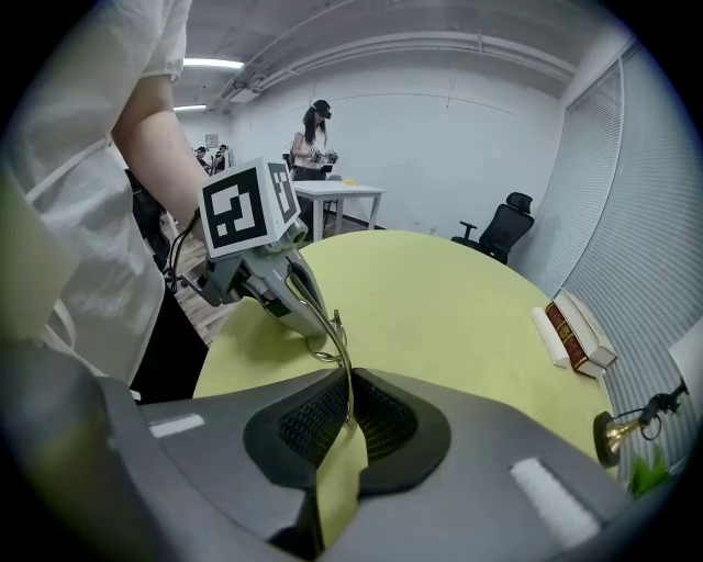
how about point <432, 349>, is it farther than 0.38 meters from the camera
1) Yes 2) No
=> 2) No
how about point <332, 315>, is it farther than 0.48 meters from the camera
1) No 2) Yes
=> 1) No
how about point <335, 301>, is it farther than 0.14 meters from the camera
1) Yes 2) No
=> 1) Yes
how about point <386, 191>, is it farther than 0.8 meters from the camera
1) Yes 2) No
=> 1) Yes
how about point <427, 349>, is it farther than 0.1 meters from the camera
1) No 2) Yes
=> 2) Yes
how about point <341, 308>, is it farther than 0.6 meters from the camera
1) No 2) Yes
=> 1) No
